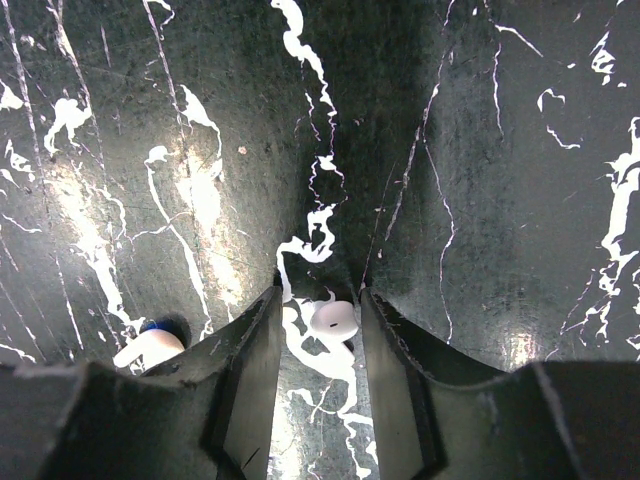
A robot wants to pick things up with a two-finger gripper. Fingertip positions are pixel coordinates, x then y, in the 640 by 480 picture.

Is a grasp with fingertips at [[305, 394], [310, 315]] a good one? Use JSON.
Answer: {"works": false, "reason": "finger_hits_object"}

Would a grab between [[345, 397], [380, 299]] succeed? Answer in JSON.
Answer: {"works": false, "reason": "slips"}

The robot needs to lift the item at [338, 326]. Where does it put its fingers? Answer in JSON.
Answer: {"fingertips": [[330, 276], [335, 351]]}

